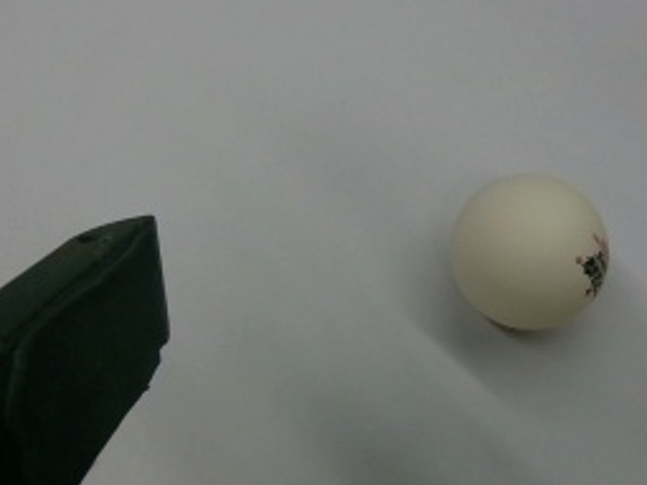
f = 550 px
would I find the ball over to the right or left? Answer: right
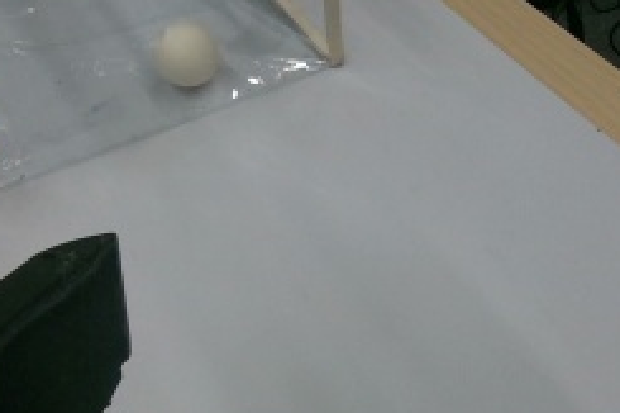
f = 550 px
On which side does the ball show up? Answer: left
